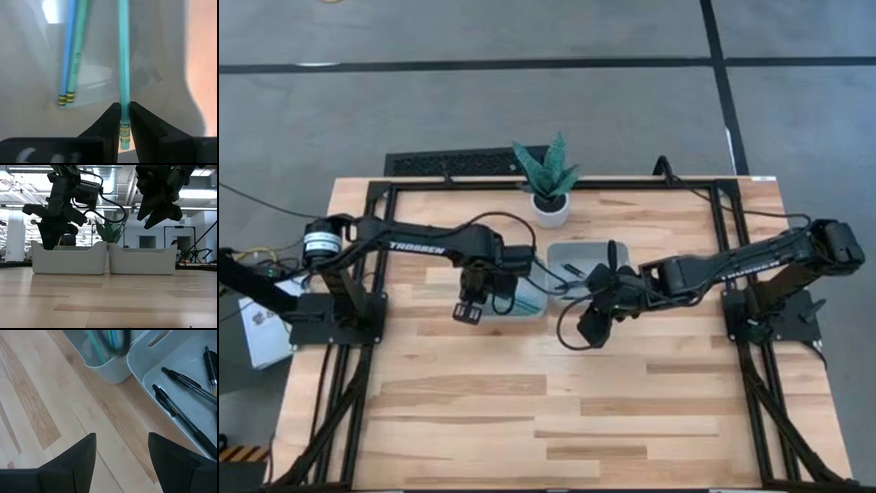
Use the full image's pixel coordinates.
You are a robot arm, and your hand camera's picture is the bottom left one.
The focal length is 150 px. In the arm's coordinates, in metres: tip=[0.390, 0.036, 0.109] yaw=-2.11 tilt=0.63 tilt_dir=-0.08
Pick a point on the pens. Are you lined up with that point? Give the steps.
Pens: at (208, 396)
Spot straight below the gripper: (139, 439)
Error right in the image ≈ 0.094 m
Error up in the image ≈ 0.055 m
Image right, in the arm's axes = (cos(yaw), sin(yaw)) = (cos(-2.11), sin(-2.11)) = (-0.513, -0.858)
Image up, in the arm's axes = (-sin(yaw), cos(yaw)) = (0.858, -0.513)
Move = error right · image right + error up · image up = 0.094 · (-0.513, -0.858) + 0.055 · (0.858, -0.513) = (-0.001, -0.109) m
Target = tip + move = (0.390, 0.036) + (-0.001, -0.109) = (0.389, -0.073) m
Length of the move = √((-0.001)² + (-0.109)²) = 0.109 m
Lined up (within 0.02 m)? 0.109 ≥ 0.02, so no
